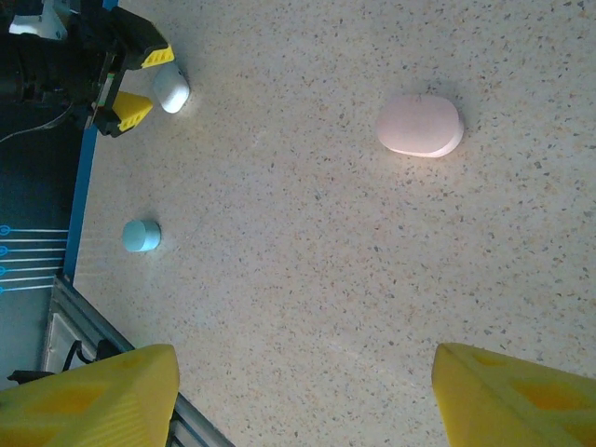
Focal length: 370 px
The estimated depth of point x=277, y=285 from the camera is 35 cm.
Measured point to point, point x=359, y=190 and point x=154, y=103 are 34 cm apart.
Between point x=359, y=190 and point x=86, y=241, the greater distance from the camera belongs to point x=86, y=241.
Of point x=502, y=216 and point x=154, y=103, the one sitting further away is point x=154, y=103.
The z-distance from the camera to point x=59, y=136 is 62 cm.
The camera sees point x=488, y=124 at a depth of 25 cm.
